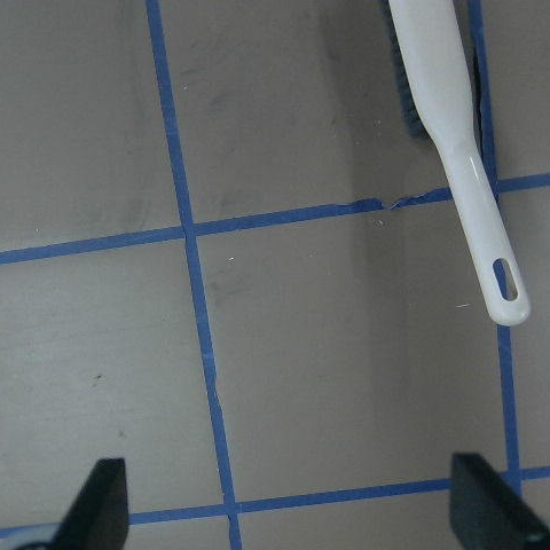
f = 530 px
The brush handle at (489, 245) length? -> 12.1 cm.
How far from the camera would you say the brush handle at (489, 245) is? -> 33.6 cm.
